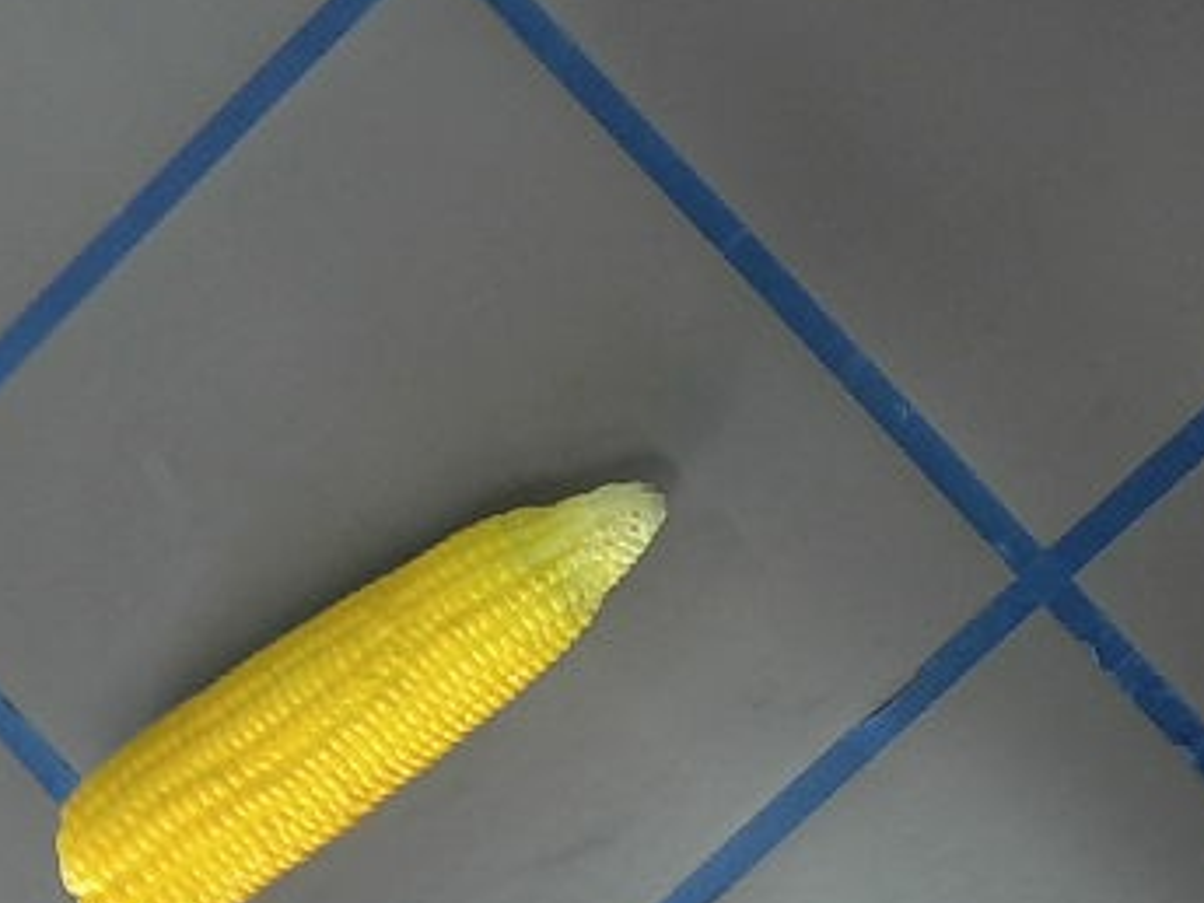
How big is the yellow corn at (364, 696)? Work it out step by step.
Actual size ~ 18.5 cm
Opposite edges: (74, 898), (658, 493)
Size in pixels = sqrt((658 - 74)**2 + (898 - 493)**2) = 711 px
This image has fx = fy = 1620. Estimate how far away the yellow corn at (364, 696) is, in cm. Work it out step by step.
Distance from the camera = focal length * actual size / size in pixels = 1620 * 18.5 / 711 = 42.2 cm
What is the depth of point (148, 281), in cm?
44.1
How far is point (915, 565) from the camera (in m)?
0.434
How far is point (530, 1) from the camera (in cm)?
42.9
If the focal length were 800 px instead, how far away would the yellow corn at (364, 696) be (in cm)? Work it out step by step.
Distance from the camera = focal length * actual size / size in pixels = 800 * 18.5 / 711 = 20.8 cm
